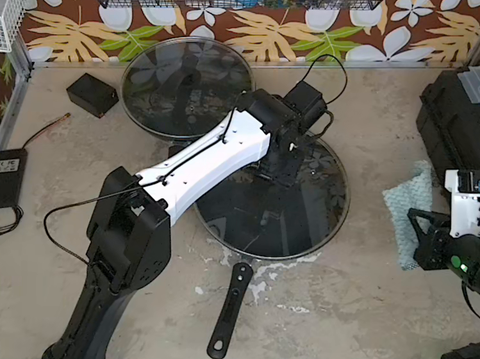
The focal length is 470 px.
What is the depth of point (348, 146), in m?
1.072
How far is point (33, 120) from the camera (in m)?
1.127
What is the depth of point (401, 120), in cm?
112.5
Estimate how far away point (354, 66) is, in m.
1.259
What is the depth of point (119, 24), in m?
1.182
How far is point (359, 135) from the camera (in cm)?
109.3
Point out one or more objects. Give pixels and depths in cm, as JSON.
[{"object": "glass lid with steel rim", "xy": [264, 217], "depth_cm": 94.2}, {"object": "red black adapter cable", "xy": [20, 220], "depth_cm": 95.5}, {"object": "small black battery box", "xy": [96, 97], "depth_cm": 110.9}, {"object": "glass lid on back pan", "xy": [175, 87], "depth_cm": 95.4}, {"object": "black power adapter brick", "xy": [4, 183], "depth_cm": 98.9}]
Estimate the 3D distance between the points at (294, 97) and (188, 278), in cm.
41.5
